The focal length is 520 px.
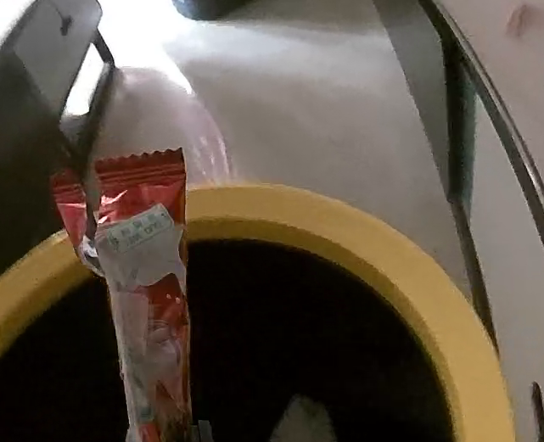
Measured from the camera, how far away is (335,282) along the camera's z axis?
0.237 m

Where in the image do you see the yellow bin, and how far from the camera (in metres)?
(485,377), 0.165 metres

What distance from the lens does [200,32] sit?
1567 millimetres

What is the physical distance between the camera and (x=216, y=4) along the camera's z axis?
1570mm

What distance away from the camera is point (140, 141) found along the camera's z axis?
1244 millimetres

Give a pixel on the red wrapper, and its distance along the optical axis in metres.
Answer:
[149,292], 0.109 metres

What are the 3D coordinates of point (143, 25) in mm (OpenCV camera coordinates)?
(-418, -705, 1729)

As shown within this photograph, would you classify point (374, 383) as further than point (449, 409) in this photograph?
Yes

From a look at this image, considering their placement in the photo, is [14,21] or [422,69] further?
[14,21]

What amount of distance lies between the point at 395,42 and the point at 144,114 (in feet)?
2.205

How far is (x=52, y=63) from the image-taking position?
109.6 centimetres

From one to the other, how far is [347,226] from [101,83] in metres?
1.342

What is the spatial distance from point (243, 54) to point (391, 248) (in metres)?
1.284

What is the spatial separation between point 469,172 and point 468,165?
10 mm

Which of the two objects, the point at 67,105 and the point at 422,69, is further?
the point at 67,105

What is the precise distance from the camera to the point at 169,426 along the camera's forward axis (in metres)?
0.100

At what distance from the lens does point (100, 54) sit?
4.746ft

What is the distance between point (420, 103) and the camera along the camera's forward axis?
940mm

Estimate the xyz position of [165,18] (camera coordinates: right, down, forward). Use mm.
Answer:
(-339, -725, 1725)
